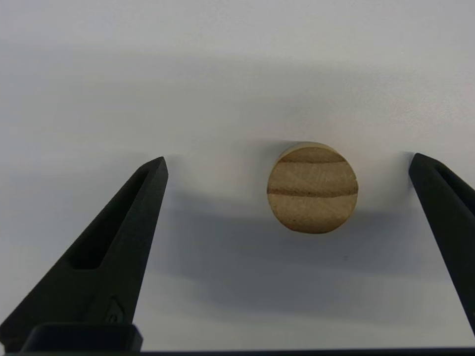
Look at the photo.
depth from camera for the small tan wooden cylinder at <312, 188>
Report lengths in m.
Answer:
0.111 m
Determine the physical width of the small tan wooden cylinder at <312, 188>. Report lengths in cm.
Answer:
3.1 cm
